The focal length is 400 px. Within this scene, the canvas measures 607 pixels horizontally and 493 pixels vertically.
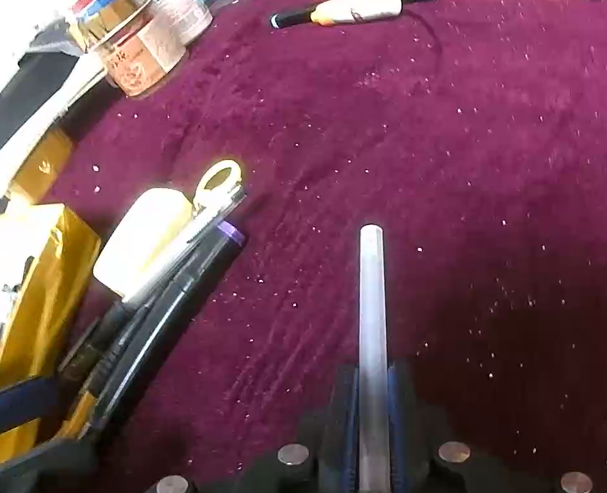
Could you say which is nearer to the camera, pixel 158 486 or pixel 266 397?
pixel 158 486

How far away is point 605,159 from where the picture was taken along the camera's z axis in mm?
125

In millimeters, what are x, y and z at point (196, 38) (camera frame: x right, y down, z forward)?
(-134, -241, 403)

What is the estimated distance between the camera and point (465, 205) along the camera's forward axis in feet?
0.47

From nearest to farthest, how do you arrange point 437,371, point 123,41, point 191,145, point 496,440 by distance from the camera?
point 496,440
point 437,371
point 191,145
point 123,41

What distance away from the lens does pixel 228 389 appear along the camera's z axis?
148mm

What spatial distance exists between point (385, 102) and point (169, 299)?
0.15 meters

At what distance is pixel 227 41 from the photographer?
0.35m

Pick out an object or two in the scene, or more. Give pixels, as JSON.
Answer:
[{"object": "clear pen", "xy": [374, 355]}]

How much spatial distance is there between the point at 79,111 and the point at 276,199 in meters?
0.45

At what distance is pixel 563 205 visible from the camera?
125 mm

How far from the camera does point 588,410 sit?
87mm

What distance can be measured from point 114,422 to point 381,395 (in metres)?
0.13

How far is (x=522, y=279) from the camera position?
0.12m

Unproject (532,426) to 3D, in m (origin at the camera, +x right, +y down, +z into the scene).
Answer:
(0.067, 0.054, 0.094)

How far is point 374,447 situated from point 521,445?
0.04 meters

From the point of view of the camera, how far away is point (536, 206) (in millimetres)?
130

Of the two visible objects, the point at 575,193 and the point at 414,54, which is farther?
the point at 414,54
